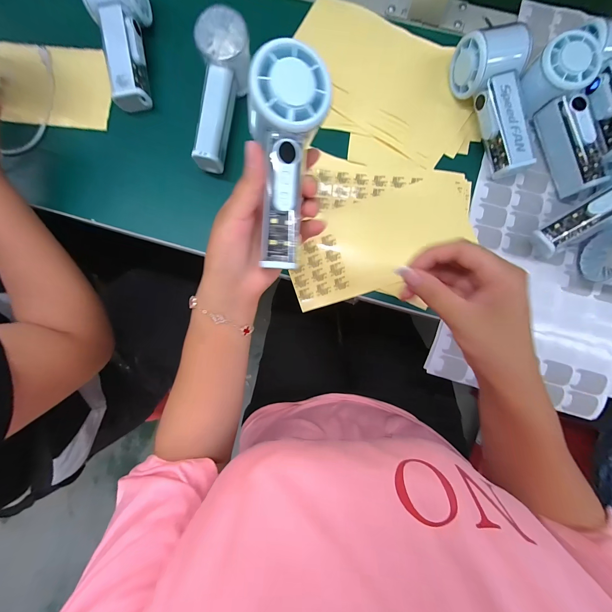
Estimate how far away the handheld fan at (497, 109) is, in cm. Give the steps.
Endpoints: (488, 28), (493, 178)
Physical size ≈ 16.4 cm
Apparent size = √((493 − 488)² + (178 − 28)²) = 150 px
Focal length ≈ 280 px
Depth = focal length × physical size ÷ apparent size = 280 × 16.4 ÷ 150 = 30.6 cm
